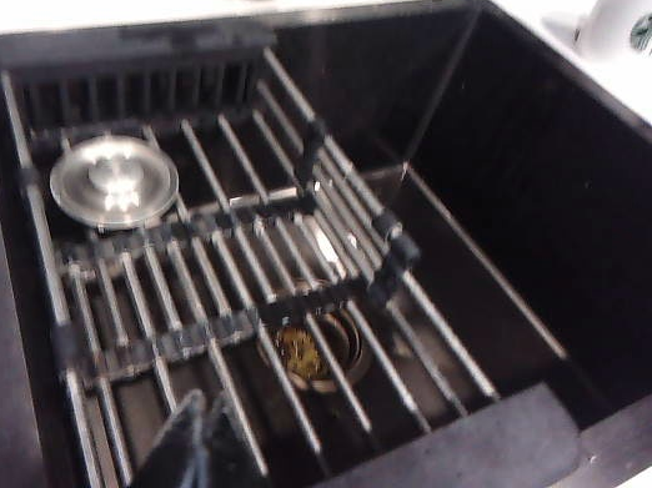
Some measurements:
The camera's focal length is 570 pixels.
Is the round shiny metal disc @ (x=115, y=182) right of the gripper or left of it? Left, judging by the image.
Estimate depth: the round shiny metal disc @ (x=115, y=182). Roughly 15.3 inches.
